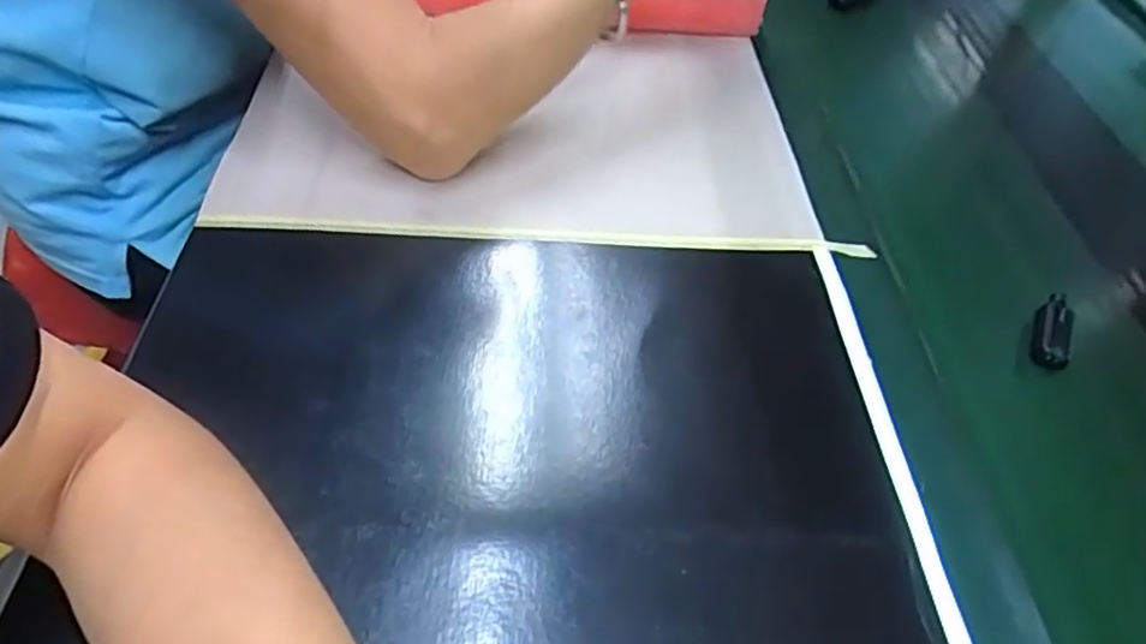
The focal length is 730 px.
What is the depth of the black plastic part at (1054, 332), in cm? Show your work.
Edges: (1056, 293), (1047, 370)
True span ≈ 4.4 cm
Apparent span = sqrt((1056 - 1047)^2 + (370 - 293)^2) = 78 px
Depth = focal length * true span / apparent span = 730 * 4.4 / 78 = 41.2 cm
